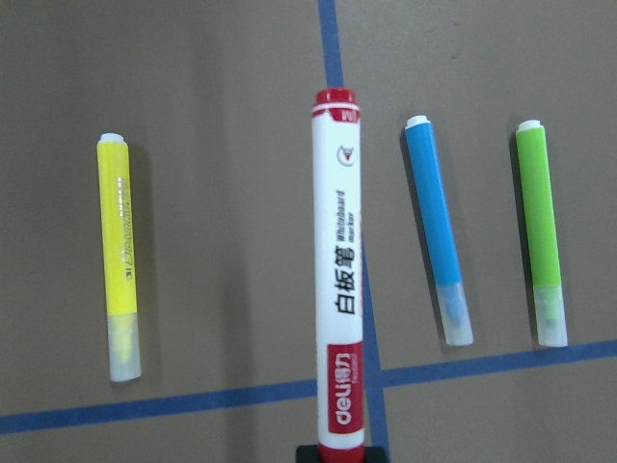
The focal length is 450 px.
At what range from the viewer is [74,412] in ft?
0.811

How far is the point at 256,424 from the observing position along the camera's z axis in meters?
0.255

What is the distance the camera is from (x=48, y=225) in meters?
0.250

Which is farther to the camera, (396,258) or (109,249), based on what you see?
(396,258)

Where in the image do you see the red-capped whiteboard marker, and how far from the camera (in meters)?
(336, 289), 0.137 meters

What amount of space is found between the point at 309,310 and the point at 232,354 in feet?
0.166

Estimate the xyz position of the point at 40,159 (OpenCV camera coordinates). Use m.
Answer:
(-0.151, -0.042, 0.251)

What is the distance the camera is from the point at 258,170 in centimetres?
26.1

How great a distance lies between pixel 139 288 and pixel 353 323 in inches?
6.26

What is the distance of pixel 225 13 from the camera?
26.3 cm

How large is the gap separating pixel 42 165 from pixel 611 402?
36.5 centimetres

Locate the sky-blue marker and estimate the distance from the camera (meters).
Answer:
(435, 232), 0.256 meters

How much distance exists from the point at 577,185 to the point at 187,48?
0.250 metres

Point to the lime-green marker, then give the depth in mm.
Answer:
[539, 232], 260 mm

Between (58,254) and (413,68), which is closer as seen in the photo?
(58,254)

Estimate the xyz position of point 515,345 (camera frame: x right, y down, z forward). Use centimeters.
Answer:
(12.4, 6.8, 26.9)

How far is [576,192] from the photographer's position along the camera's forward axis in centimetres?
27.6

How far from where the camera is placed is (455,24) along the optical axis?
275 millimetres

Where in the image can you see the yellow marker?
(120, 251)

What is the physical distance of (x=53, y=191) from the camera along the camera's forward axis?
251mm
